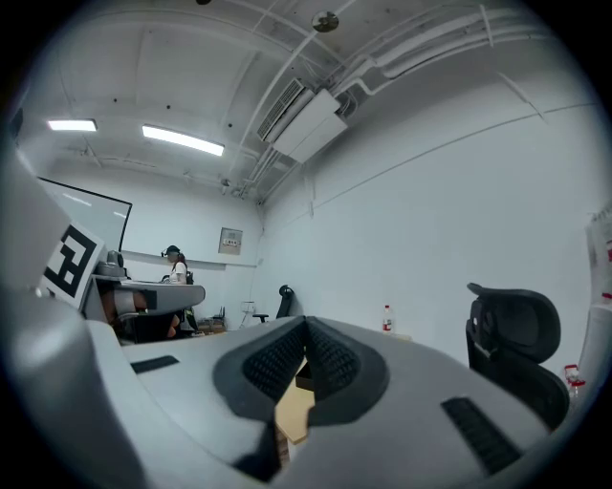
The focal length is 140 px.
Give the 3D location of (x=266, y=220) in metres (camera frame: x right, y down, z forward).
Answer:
(-0.955, -0.564, 3.247)

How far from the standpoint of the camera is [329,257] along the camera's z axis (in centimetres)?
158.7

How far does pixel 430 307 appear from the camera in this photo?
0.756 metres

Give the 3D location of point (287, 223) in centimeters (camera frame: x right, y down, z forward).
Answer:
(-34.6, -35.2, 245.0)

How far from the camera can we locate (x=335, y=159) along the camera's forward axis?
178.2 centimetres

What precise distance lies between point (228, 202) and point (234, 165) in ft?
2.894

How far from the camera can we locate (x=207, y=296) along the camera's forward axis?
2.422m

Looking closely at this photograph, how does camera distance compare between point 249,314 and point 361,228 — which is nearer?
point 361,228

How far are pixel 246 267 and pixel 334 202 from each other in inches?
92.07

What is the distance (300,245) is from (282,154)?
1582mm

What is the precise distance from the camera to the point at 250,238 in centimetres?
311.8

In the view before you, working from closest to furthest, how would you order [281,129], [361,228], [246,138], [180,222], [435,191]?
[435,191] → [361,228] → [281,129] → [246,138] → [180,222]

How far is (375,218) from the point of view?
122.1cm

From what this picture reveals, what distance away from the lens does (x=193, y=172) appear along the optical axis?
2308 mm

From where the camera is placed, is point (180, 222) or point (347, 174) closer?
point (347, 174)

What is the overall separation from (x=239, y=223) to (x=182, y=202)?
1311 mm

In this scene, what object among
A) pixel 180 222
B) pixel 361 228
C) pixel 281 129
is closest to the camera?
pixel 361 228

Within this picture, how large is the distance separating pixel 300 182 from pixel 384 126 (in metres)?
1.517

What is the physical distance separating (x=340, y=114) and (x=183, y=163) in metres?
2.872

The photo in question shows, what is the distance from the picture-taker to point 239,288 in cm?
281.4

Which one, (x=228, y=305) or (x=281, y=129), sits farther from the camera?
(x=228, y=305)

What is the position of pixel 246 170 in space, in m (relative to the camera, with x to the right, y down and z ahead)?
(-1.230, -1.490, 2.585)

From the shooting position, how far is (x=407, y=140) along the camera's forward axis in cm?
101.9
